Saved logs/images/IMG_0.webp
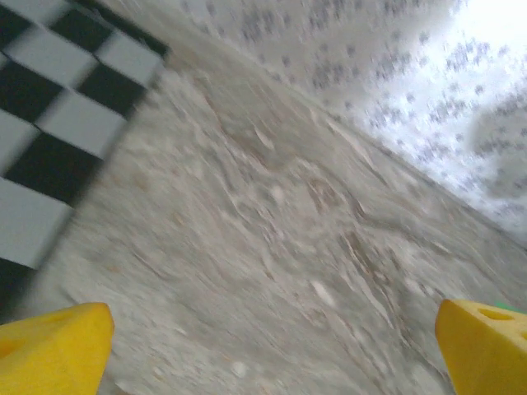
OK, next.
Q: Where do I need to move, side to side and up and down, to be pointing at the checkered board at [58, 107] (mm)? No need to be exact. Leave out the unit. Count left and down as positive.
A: 143, -34
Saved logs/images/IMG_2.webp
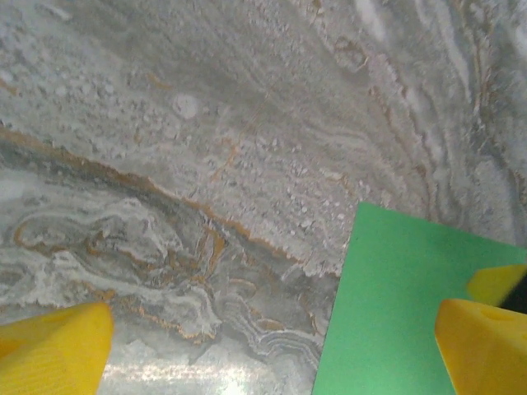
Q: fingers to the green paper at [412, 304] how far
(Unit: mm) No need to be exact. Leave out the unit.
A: 157
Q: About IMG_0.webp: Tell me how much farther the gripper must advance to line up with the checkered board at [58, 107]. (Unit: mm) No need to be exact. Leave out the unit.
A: 148
